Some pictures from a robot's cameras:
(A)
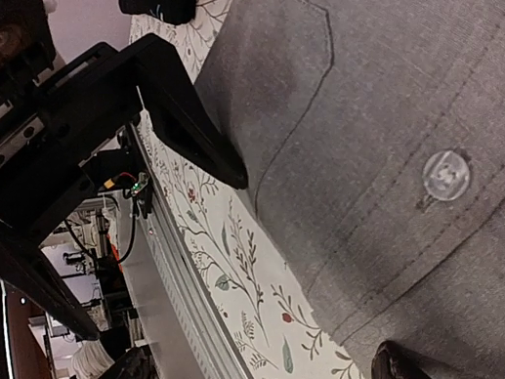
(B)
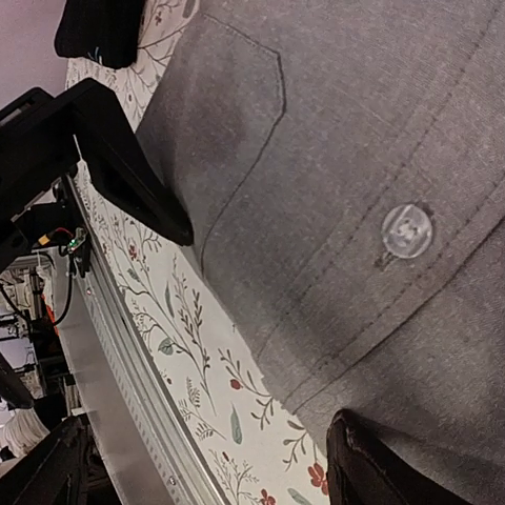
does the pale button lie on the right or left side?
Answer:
right
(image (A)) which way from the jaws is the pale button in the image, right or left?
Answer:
right
